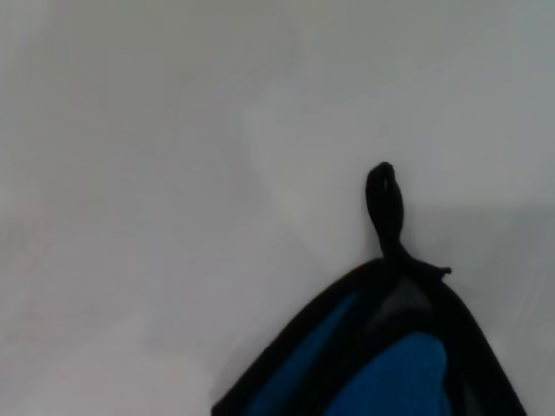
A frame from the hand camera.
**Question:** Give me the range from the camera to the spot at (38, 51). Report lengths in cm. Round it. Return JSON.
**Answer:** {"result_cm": 23}

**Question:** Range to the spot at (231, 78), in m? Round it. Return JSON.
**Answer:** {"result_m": 0.24}

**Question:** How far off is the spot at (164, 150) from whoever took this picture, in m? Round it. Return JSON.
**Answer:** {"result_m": 0.22}

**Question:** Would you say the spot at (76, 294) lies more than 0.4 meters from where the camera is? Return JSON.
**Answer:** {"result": false}

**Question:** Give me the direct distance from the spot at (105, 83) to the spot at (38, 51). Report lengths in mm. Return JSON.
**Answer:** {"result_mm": 32}

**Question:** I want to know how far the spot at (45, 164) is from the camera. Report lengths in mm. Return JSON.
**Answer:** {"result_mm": 216}

